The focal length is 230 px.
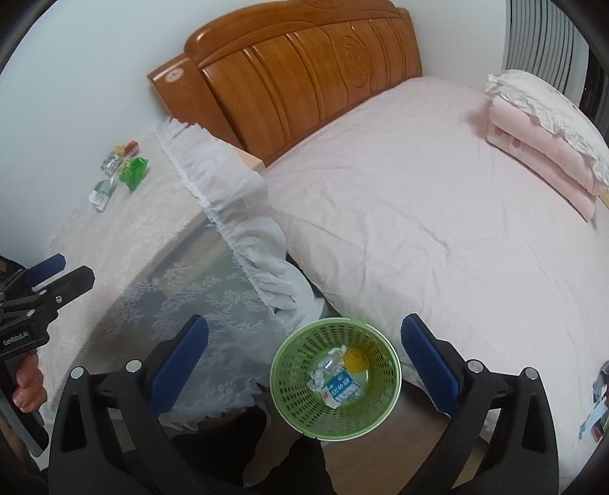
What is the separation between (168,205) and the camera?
1.061 ft

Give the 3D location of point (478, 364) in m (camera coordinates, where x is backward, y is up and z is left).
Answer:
(-0.062, -0.042, -0.065)

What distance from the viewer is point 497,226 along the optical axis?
508mm

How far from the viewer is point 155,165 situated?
0.43m

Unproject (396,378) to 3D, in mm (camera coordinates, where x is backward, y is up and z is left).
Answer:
(-382, -247, -179)

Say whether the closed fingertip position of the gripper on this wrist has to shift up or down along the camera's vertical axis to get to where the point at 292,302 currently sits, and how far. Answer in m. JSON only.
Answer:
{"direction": "down", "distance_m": 0.073}

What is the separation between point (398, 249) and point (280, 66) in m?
0.69

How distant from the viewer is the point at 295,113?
2.428ft

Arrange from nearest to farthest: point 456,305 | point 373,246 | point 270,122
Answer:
point 456,305
point 373,246
point 270,122

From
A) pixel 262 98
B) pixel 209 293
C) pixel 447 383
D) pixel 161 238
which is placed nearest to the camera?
pixel 447 383

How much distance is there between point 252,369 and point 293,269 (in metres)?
0.34

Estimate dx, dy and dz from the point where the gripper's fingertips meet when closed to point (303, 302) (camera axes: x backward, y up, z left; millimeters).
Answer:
(-475, -99, 2)

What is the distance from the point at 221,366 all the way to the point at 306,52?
105.2cm

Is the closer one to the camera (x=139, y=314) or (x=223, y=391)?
(x=139, y=314)

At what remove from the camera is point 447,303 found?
0.45 meters

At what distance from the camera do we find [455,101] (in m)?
0.85

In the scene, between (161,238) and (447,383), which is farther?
(161,238)

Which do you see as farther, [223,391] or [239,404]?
[239,404]

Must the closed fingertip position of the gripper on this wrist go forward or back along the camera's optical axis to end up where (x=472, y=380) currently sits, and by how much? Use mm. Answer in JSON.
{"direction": "back", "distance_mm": 73}

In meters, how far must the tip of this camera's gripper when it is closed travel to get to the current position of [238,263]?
0.26

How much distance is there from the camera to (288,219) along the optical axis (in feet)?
2.19

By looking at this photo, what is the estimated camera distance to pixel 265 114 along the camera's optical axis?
67.1cm

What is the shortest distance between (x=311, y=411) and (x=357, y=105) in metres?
1.17

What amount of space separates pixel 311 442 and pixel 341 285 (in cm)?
62.1

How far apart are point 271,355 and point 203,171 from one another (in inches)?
18.12

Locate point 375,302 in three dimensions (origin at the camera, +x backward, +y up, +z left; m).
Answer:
(-0.512, -0.117, -0.164)

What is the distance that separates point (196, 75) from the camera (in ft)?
1.62
